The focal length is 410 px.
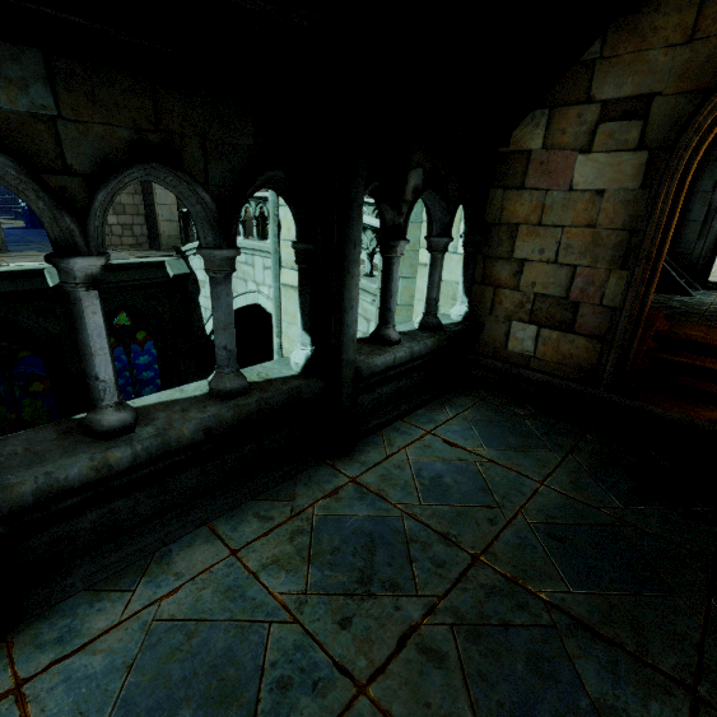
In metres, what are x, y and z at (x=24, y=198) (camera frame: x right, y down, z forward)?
(-1.88, -0.90, 2.26)

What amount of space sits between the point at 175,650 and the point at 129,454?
126cm

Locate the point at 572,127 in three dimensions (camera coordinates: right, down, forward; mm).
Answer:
(2630, -2835, 5194)

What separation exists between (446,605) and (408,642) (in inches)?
16.0

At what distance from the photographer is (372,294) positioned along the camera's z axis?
27.0 feet

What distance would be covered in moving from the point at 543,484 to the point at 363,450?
1883 mm

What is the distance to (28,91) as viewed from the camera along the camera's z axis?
2.11 metres

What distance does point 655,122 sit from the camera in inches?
184

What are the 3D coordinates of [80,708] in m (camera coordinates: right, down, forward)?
(-1.50, 1.89, 2.10)

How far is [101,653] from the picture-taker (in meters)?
2.37

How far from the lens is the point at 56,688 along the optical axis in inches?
85.8

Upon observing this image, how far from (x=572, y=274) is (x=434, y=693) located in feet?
16.6

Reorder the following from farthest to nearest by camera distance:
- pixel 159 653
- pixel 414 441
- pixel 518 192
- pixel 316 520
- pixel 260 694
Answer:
1. pixel 518 192
2. pixel 414 441
3. pixel 316 520
4. pixel 159 653
5. pixel 260 694

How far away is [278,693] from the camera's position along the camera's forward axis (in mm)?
2236

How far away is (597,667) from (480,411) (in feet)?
11.0

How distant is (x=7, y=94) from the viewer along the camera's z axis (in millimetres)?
2049

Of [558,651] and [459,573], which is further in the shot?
[459,573]

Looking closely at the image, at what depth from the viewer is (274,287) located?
4.29 metres

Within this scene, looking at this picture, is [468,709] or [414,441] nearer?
[468,709]

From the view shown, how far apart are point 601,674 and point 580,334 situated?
165 inches

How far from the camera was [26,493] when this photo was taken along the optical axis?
235 centimetres

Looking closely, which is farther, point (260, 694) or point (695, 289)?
point (695, 289)

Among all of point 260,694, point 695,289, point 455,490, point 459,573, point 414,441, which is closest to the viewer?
point 260,694
